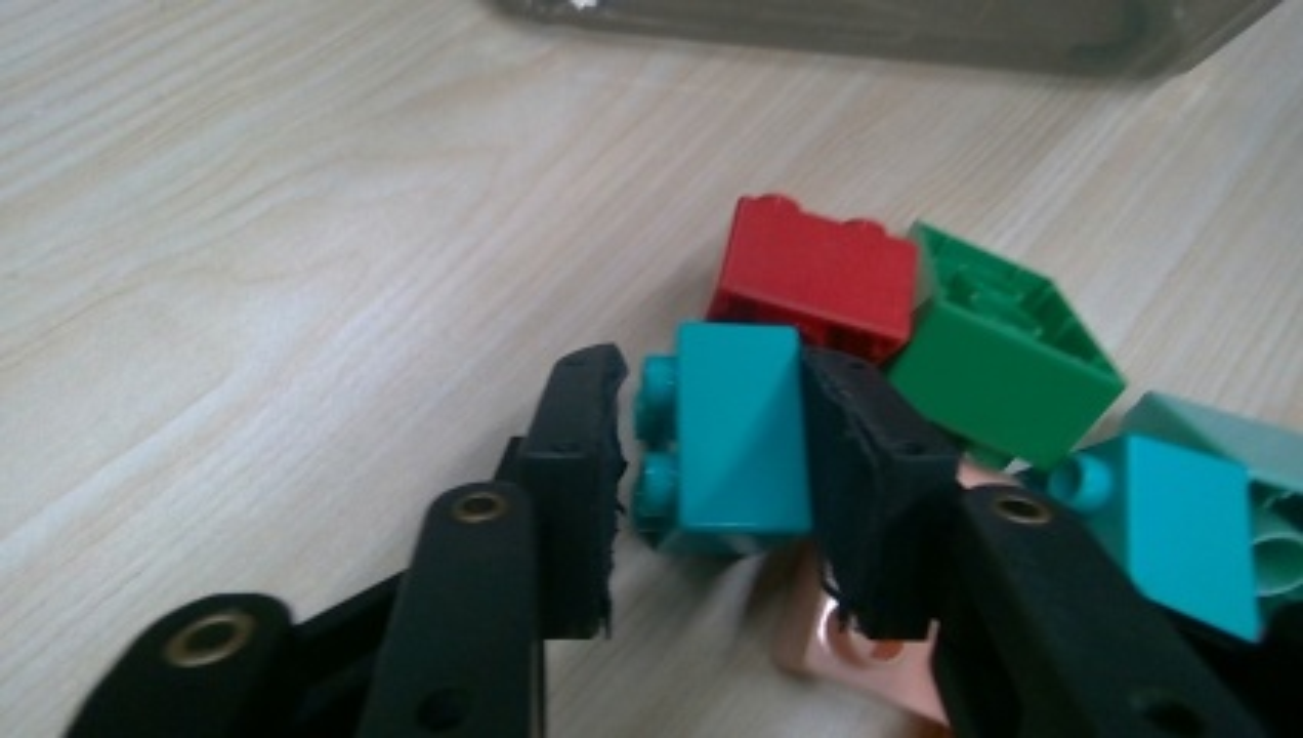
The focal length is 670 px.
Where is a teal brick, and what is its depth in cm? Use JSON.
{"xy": [726, 441], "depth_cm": 8.6}
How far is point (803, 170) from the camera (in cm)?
15.4
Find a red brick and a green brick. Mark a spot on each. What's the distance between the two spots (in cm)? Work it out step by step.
Red brick: pixel (818, 278), depth ≈ 10.8 cm
Green brick: pixel (997, 349), depth ≈ 10.2 cm
Gap in the image plane ≈ 2.9 cm
Depth gap = 10.8 - 10.2 = 0.6 cm
Straight-line distance = √(gap in the image plane² + depth gap²) = √(2.9² + 0.6²) = 3.0 cm
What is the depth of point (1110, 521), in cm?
10.1
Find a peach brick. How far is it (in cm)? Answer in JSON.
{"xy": [858, 653], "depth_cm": 9.8}
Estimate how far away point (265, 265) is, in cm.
13.2
